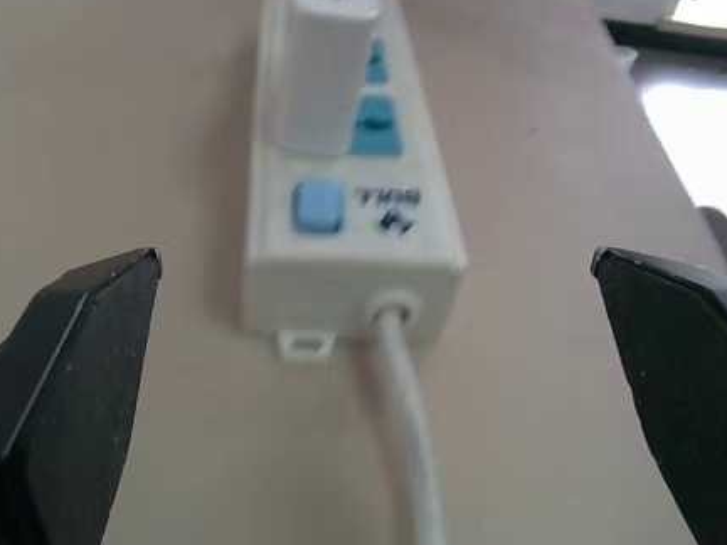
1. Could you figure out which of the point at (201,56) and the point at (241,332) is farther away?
point at (201,56)
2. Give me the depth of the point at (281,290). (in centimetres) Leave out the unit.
18.3
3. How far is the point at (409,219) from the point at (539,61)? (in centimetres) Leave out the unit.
17.9
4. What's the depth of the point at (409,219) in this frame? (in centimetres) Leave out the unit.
18.8
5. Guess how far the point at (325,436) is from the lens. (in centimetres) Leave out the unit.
18.2
